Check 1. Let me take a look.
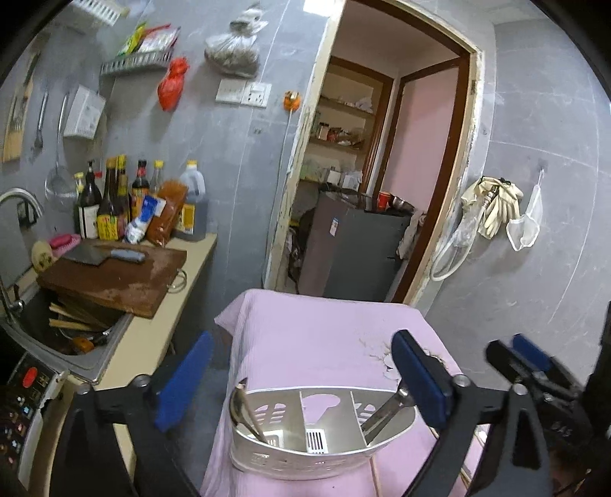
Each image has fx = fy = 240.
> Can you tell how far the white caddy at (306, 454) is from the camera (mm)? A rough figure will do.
approx. 146 mm
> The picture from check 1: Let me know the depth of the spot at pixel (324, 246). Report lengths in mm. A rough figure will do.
approx. 1474 mm
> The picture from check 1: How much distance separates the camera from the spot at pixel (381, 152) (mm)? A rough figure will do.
approx. 1828 mm
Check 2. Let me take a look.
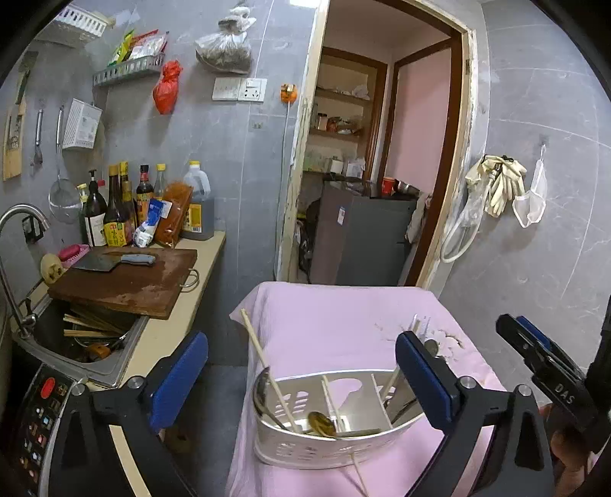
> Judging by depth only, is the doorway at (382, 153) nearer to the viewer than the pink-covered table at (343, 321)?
no
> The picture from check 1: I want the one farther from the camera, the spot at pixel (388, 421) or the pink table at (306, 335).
the pink table at (306, 335)
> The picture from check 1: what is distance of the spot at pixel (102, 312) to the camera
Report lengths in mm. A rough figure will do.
approx. 338 mm
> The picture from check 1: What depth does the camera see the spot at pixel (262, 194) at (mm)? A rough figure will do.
approx. 768 mm
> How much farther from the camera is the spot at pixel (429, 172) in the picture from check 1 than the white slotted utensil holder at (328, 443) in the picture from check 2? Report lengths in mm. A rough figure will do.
1093 mm
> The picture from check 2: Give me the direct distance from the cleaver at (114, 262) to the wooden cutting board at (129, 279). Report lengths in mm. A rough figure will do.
approx. 107 mm
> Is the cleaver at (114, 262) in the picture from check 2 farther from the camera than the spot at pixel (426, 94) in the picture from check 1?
no
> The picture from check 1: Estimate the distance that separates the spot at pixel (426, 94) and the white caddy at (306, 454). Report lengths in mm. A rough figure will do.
approx. 1974 mm
